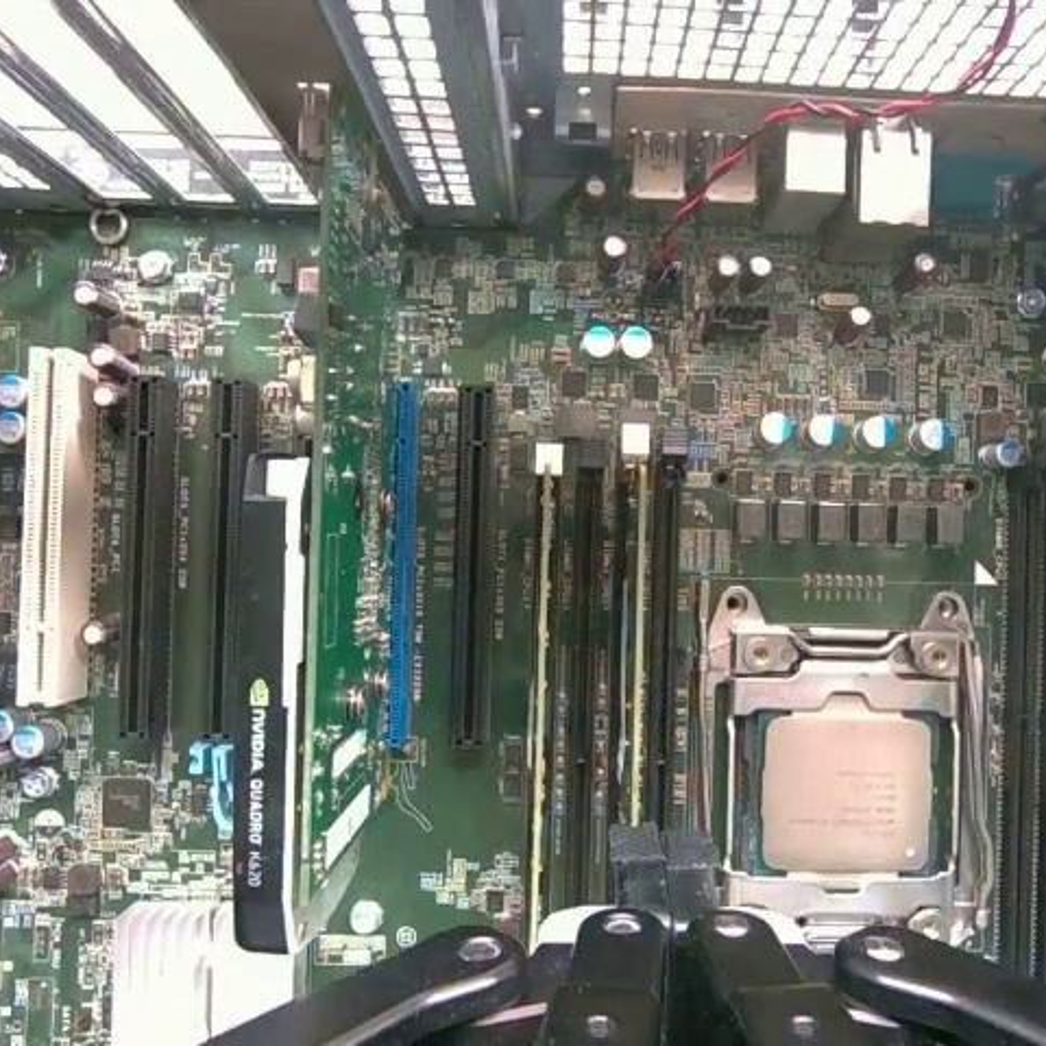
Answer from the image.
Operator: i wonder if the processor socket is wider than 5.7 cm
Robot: nope
